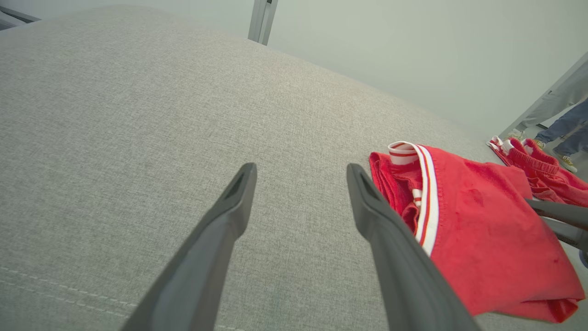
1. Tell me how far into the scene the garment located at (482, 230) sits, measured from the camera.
about 19.2 cm
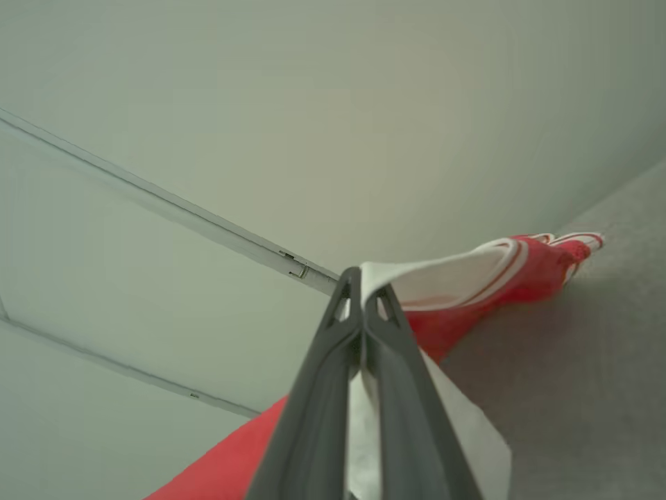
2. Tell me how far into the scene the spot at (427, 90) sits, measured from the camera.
about 41.3 cm
